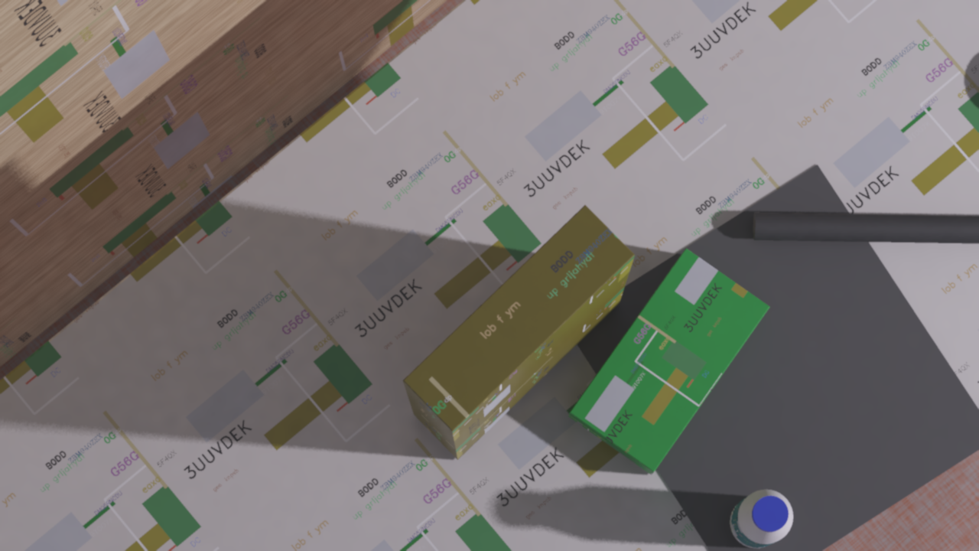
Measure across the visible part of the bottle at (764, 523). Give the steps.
True span ≈ 4.5 cm
Edge pixels: (746, 496), (776, 541)
Span in the image = √((776 − 746)² + (541 − 496)²) = 54 px
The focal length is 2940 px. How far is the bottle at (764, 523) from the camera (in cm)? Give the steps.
Distance = focal length × true span ÷ span in the image = 2940 × 4.5 ÷ 54 = 245.0 cm
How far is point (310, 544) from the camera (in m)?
2.60
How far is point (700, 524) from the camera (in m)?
2.60
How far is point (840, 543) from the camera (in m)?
3.29
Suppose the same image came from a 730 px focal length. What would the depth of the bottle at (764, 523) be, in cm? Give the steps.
Distance = focal length × true span ÷ span in the image = 730 × 4.5 ÷ 54 = 60.8 cm
